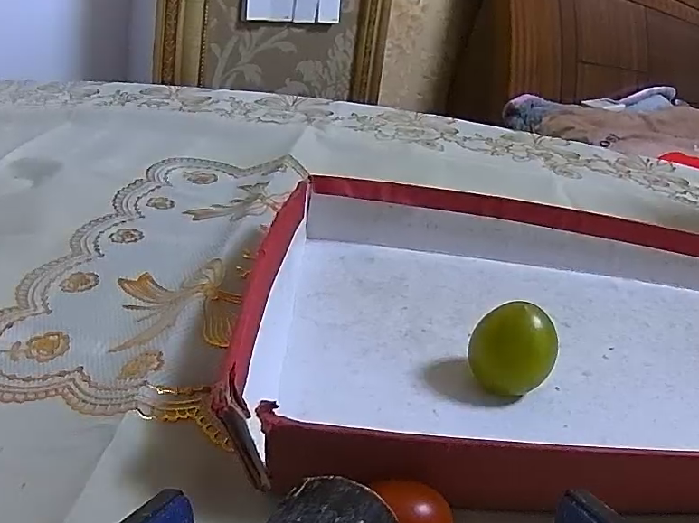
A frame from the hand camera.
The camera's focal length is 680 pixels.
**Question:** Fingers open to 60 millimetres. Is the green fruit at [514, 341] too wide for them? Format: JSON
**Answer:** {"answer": false}

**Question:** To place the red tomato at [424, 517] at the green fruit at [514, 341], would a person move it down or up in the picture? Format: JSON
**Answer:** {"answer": "up"}

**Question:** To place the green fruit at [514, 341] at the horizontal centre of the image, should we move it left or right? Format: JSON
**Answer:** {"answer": "left"}

